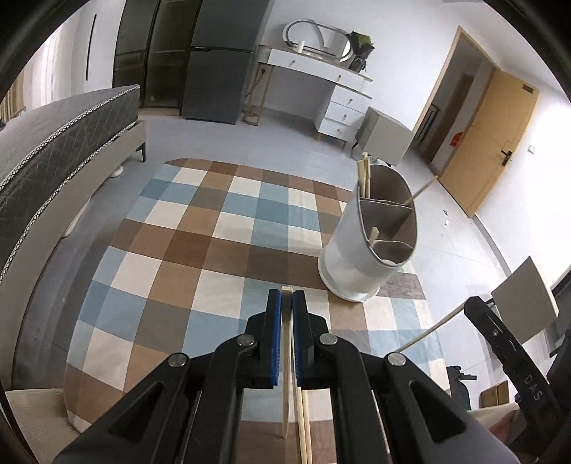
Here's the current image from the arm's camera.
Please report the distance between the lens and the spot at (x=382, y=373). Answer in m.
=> 0.061 meters.
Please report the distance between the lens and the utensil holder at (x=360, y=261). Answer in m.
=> 0.256 meters.
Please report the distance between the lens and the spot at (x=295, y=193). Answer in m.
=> 0.474 meters.
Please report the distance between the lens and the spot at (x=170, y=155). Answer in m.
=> 1.072 meters.
